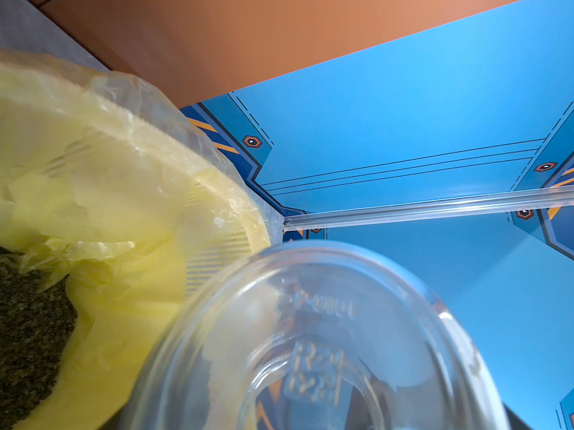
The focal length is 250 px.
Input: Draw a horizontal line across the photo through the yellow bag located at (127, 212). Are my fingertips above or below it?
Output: Below
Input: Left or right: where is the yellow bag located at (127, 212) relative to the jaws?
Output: Left
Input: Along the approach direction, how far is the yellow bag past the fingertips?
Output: 126 millimetres
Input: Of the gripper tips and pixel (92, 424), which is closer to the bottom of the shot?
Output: Pixel (92, 424)
